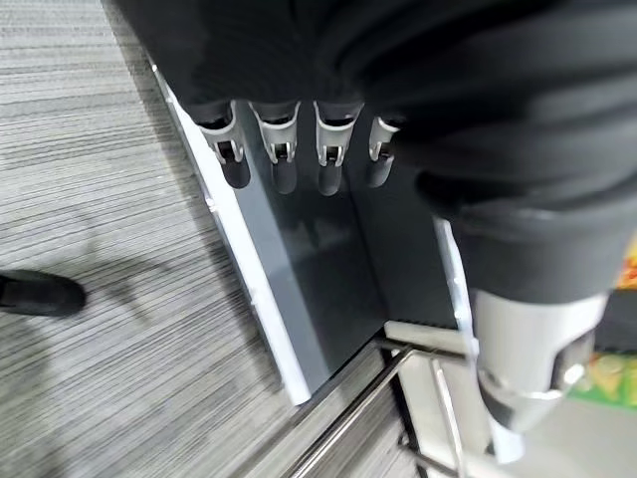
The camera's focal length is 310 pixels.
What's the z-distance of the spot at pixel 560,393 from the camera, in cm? 6.4cm
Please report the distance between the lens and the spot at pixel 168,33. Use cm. 6.2cm
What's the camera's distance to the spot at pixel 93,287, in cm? 53.9cm
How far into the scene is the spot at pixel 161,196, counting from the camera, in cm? 61.2cm
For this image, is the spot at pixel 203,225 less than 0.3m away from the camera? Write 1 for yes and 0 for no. 0
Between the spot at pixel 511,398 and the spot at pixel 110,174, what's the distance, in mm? 672mm
